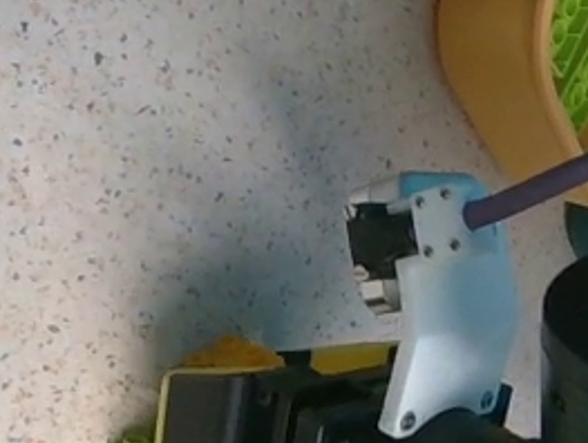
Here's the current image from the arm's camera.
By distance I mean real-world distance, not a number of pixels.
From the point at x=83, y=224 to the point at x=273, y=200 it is 8.7 centimeters.
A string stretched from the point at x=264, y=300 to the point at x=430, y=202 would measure 12.4 centimeters.
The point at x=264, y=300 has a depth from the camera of 36.3 centimeters.
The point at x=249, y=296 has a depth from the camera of 35.6 centimeters.
